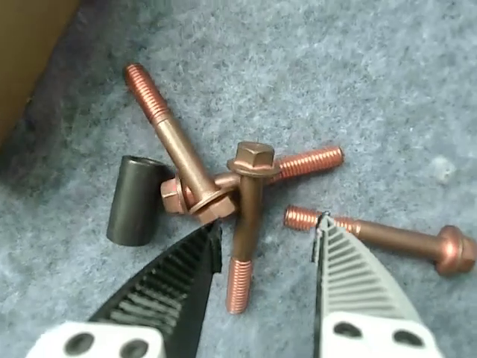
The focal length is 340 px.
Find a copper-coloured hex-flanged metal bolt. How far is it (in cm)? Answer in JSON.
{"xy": [214, 204], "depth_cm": 12.6}
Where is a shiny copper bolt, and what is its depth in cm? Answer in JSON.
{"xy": [254, 164], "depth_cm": 11.8}
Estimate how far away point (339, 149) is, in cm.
13.6
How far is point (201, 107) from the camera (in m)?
0.143
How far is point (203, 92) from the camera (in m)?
0.143
